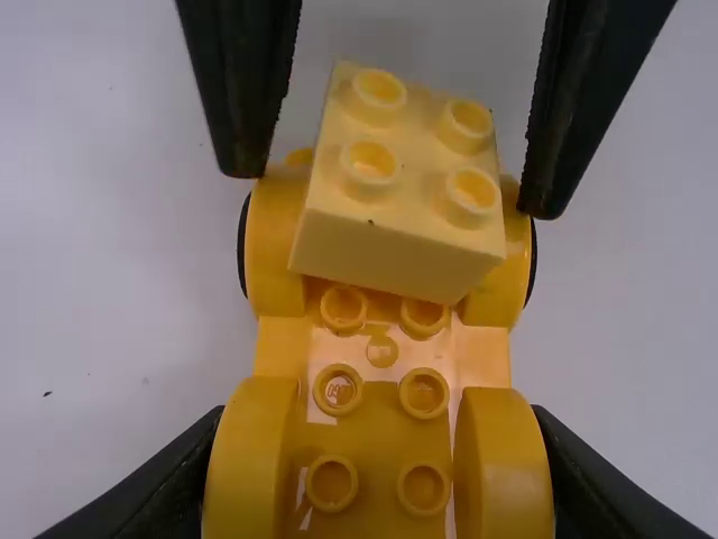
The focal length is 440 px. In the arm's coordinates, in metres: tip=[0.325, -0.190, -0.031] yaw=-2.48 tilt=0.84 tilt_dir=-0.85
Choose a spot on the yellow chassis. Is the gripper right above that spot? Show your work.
Yellow chassis: pixel (381, 350)
Going straight down, the gripper lands at: (372, 433)
Offset right in the picture ≈ 0.003 m
Offset up in the picture ≈ 0.015 m
Picture right, in the arm's axes = (cos(yaw), sin(yaw)) = (cos(-2.48), sin(-2.48)) = (-0.789, -0.614)
Picture up, in the arm's axes = (-sin(yaw), cos(yaw)) = (0.614, -0.789)
Move = offset right * picture right + offset up * picture up = 0.003 * (-0.789, -0.614) + 0.015 * (0.614, -0.789) = (0.007, -0.014) m
Target = tip + move = (0.325, -0.190) + (0.007, -0.014) = (0.332, -0.204) m
Distance to move = sqrt(0.007^2 + (-0.014)^2) = 0.016 m
Lined up (within 0.02 m)? 0.016 < 0.02, so yes
